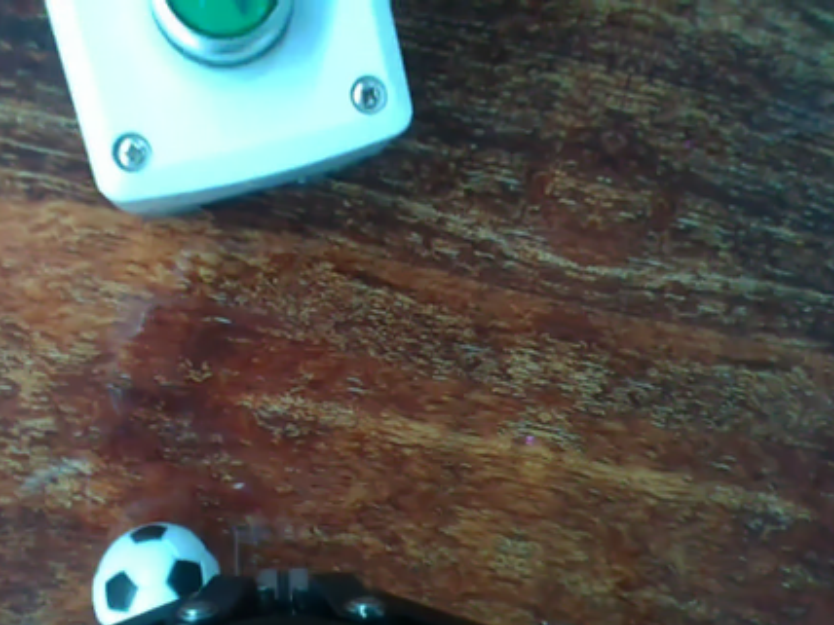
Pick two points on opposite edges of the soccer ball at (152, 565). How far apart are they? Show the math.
Actual size ≈ 3.2 cm
Opposite edges: (94, 588), (203, 546)
Size in the image = √((203 - 94)² + (588 - 546)²) = 117 px
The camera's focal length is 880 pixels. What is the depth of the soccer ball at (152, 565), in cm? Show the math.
Depth = focal length · actual size / size in the image = 880 · 3.2 / 117 = 24.1 cm
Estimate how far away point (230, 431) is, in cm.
26.6
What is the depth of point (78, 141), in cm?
25.3
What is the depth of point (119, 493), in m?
0.264
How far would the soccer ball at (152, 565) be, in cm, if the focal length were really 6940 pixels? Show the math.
Depth = focal length · actual size / size in the image = 6940 · 3.2 / 117 = 189.8 cm
